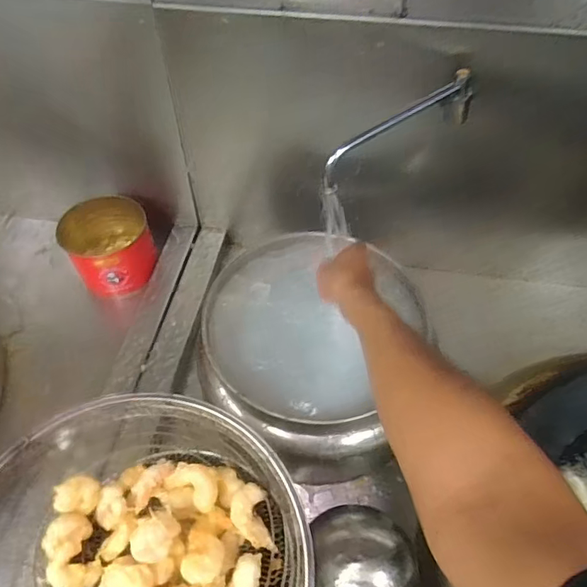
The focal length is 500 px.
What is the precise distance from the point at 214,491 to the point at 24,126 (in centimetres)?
87.5

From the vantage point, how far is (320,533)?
2.076 feet

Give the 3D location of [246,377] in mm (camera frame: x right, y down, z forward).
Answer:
(-66, 118, 704)

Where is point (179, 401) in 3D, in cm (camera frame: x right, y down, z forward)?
(-12.0, 11.3, 52.6)

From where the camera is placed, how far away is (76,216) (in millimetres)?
909

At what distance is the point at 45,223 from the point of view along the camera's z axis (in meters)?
1.050

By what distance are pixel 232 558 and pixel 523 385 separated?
444 mm

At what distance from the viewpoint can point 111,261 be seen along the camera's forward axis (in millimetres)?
870

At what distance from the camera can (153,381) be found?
79.9cm

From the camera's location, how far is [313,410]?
2.192 ft

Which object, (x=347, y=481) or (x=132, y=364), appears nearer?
(x=347, y=481)

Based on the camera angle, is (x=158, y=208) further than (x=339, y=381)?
Yes

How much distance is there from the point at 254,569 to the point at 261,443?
0.117m

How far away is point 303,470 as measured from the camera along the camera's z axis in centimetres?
74.9

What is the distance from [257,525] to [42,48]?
0.935m

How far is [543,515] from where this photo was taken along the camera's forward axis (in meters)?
0.268

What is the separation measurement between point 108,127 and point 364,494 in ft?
2.682

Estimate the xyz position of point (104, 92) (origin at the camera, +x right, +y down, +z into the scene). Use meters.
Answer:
(-0.364, -0.386, 0.966)

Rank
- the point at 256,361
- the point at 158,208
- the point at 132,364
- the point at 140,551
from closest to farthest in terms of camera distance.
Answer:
the point at 140,551, the point at 256,361, the point at 132,364, the point at 158,208

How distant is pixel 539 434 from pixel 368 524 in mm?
240

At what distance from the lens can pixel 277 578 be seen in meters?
0.491

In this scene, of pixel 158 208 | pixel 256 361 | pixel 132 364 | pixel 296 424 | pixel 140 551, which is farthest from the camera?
pixel 158 208
